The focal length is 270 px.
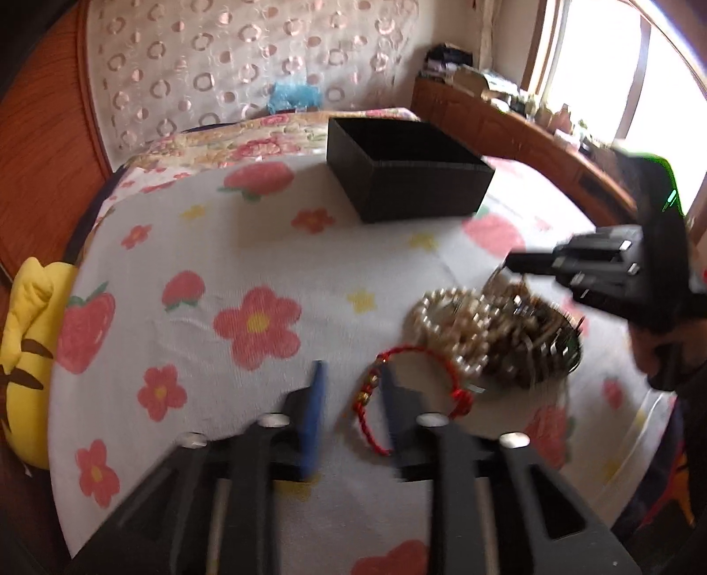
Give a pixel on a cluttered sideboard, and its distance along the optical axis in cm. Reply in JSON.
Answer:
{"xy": [508, 115], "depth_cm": 106.1}

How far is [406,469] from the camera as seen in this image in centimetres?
6.5

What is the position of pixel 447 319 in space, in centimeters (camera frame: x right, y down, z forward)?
(5.5, 1.1, 15.1)

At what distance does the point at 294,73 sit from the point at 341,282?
2.003 meters

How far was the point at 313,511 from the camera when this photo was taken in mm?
98

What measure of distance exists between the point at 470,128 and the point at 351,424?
185.1 cm

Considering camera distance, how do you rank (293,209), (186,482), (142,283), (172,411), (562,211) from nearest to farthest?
(186,482) → (172,411) → (142,283) → (293,209) → (562,211)

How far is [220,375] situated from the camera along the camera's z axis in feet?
0.437

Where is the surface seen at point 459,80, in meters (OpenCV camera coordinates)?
(0.713, -1.475, 1.265)

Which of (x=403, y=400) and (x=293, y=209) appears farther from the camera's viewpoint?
(x=293, y=209)

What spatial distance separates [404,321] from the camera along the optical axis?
0.166 meters

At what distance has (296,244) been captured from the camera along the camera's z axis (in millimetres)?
197

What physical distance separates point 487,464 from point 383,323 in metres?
0.109

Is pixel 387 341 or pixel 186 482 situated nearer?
pixel 186 482

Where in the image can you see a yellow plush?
[27,354]

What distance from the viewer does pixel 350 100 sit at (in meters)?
1.625

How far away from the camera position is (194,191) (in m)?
0.235

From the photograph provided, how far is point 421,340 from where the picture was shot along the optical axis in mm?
157

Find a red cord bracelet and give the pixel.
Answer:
[411, 350]
